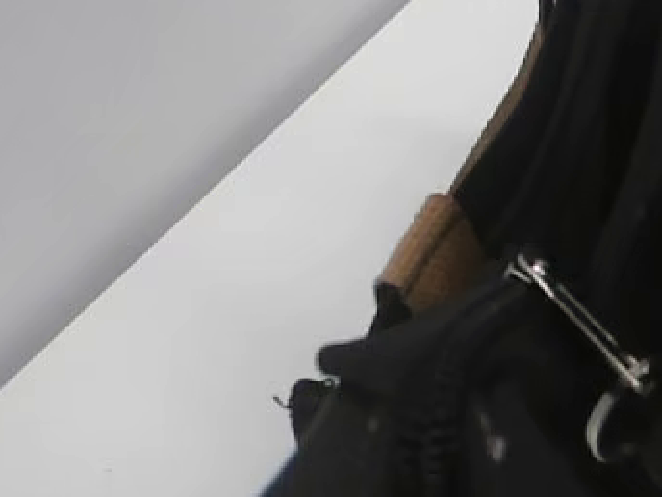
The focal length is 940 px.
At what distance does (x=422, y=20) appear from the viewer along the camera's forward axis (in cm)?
48.2

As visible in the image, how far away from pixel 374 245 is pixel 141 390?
0.108m

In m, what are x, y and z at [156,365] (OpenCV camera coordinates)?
(-0.069, 0.046, 0.391)

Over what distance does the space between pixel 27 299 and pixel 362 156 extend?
7.08 inches

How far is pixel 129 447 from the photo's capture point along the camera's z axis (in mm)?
370

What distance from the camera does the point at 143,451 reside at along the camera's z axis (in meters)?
0.367

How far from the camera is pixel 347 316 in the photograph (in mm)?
379

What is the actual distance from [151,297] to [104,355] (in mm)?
30

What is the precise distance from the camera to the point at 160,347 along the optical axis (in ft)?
1.301

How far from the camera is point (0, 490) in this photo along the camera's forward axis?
1.232ft

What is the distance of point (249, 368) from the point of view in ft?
1.235

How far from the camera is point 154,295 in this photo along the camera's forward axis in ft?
1.359

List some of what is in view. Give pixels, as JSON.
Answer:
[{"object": "silver zipper", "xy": [578, 324]}]

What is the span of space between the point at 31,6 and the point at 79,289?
14.9cm

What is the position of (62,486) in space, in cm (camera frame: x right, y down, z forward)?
(-9.8, 8.7, 36.9)
